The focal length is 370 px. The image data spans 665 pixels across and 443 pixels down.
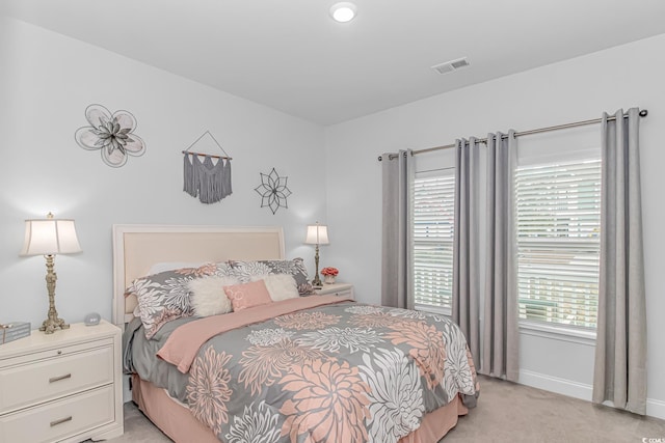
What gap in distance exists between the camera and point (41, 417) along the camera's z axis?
2.12m

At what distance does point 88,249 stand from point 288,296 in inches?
60.5

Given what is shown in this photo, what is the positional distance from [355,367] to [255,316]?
97 cm

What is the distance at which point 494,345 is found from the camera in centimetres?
323

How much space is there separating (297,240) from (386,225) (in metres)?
1.07

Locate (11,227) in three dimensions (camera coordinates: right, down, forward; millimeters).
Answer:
(-2082, 40, 2400)

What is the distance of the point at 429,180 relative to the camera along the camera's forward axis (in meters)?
3.87

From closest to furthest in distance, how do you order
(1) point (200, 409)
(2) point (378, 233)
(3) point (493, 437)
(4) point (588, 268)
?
1. (1) point (200, 409)
2. (3) point (493, 437)
3. (4) point (588, 268)
4. (2) point (378, 233)

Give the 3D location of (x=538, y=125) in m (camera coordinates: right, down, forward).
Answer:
(1.75, -0.82, 3.13)

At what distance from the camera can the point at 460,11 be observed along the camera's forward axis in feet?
7.75

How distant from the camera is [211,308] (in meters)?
2.65

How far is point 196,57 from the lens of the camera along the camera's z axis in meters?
2.96

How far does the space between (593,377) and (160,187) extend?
377 centimetres

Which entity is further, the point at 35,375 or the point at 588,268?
the point at 588,268

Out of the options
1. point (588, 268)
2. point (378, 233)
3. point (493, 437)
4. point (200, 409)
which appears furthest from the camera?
point (378, 233)

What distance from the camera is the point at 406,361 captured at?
6.41 ft

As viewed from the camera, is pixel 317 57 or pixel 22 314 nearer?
pixel 22 314

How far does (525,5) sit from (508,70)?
95 centimetres

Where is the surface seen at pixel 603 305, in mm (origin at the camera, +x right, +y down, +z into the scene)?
(1980, 616, 2703)

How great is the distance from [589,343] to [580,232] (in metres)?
0.87

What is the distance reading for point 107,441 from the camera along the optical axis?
2.34 meters

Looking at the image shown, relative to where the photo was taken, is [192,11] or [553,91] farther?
[553,91]

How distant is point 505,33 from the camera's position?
2617mm
